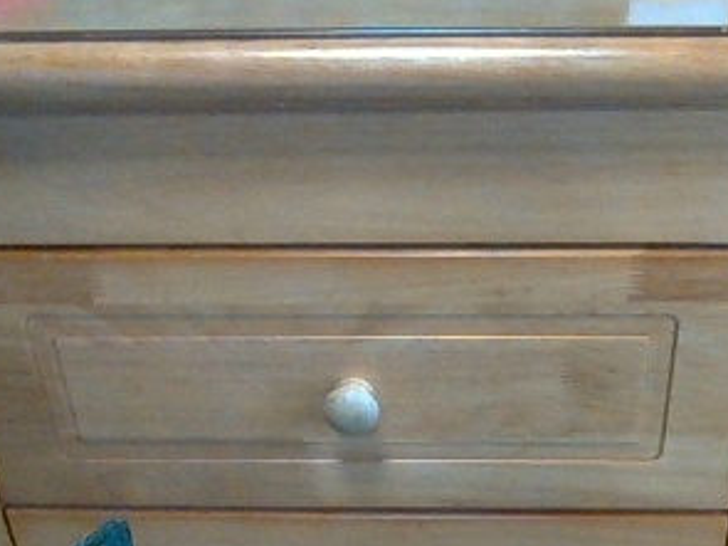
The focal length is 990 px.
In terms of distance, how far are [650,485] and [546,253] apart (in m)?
0.139

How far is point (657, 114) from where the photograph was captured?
37.7cm

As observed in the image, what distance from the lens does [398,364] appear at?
0.446 metres

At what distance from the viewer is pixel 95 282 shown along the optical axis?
441 mm

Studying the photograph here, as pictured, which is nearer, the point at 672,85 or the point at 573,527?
the point at 672,85

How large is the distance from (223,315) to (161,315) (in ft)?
0.091

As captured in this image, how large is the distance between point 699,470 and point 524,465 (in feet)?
0.278

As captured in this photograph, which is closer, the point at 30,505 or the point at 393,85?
the point at 393,85

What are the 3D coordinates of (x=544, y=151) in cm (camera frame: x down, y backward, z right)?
(-4.8, -39.0, 7.2)

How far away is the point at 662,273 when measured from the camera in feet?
1.345

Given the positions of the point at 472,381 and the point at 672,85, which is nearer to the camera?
the point at 672,85

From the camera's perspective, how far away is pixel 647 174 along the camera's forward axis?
0.390m

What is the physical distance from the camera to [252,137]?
40.0 centimetres

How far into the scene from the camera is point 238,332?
0.447 meters

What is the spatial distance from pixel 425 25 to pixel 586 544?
273 millimetres

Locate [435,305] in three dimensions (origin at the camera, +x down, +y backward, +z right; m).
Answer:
(0.014, -0.429, 0.032)

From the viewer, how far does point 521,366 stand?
0.440 meters

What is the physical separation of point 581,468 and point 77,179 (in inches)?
10.36

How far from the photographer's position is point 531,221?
406mm

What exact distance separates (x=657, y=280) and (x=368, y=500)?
0.182 meters

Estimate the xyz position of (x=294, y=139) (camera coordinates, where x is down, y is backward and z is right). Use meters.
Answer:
(-0.053, -0.399, -0.027)
